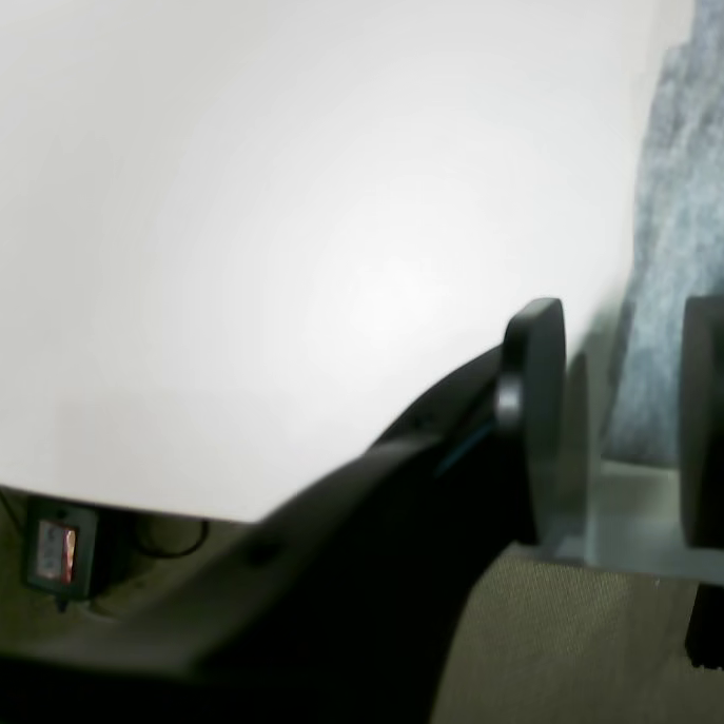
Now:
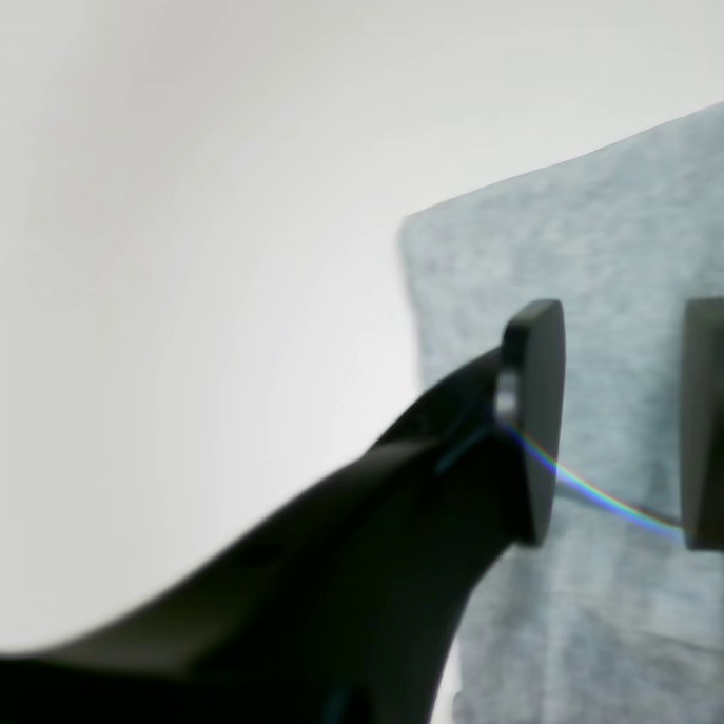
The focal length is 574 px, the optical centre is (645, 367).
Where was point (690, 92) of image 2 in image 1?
out of view
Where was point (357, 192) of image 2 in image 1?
out of view
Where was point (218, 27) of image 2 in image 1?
out of view
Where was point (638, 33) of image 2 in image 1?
out of view
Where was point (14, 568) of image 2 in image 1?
out of view
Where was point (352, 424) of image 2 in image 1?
out of view
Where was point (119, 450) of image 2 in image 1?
out of view
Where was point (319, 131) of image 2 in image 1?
out of view
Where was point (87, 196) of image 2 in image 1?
out of view
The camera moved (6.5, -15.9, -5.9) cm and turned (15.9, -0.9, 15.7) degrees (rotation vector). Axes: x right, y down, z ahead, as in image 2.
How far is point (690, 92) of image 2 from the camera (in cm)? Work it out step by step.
Same point in image 1: out of view, so can't triangulate
Estimated depth ~ 25.6 cm
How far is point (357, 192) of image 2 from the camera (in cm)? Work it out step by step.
Same point in image 1: out of view, so can't triangulate
Estimated depth ~ 24.3 cm
